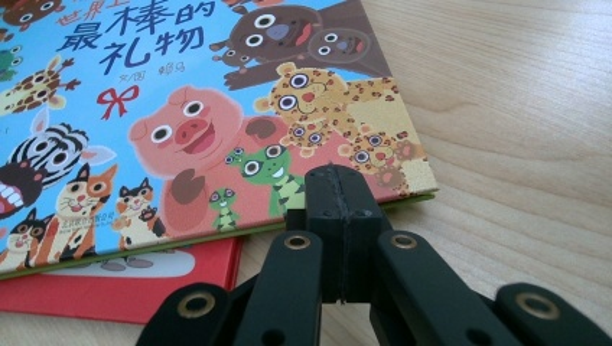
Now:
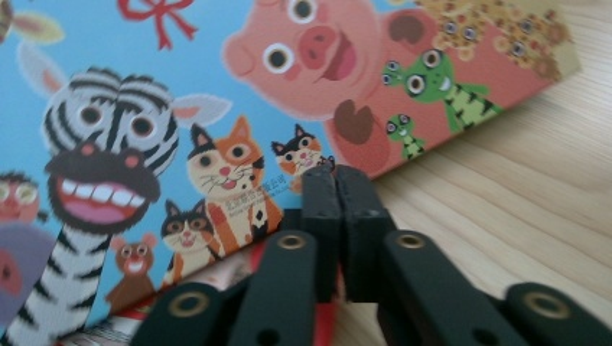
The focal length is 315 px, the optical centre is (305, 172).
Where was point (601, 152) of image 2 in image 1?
[459, 88]
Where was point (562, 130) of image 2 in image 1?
[433, 75]
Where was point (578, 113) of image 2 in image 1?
[445, 61]
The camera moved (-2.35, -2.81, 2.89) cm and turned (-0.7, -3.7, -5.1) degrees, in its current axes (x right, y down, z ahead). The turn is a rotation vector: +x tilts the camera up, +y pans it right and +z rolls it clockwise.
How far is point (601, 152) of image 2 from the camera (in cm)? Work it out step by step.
Same point in image 1: (459, 88)
Lens distortion: small
Corrected for the turn = (459, 88) rotated by (0.7, 3.7, 5.1) degrees = (493, 96)
Parallax in x = 493 - 601 = -108 px
Pixels from centre = 493 - 305 = 188 px
Depth = (focal length * move right - pixels from centre * move ahead) / parallax = (315 * (-2.35) - 188 * 2.89) / (-108) = (-740.25 - 543.32) / (-108) = -1283.57 / (-108) = 11.9 cm
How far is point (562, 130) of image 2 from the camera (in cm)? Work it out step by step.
Same point in image 1: (433, 75)
Lens distortion: small
Corrected for the turn = (433, 75) rotated by (0.7, 3.7, 5.1) degrees = (467, 81)
Parallax in x = 467 - 562 = -95 px
Pixels from centre = 467 - 305 = 162 px
Depth = (focal length * move right - pixels from centre * move ahead) / parallax = (315 * (-2.35) - 162 * 2.89) / (-95) = (-740.25 - 468.18) / (-95) = -1208.43 / (-95) = 12.7 cm
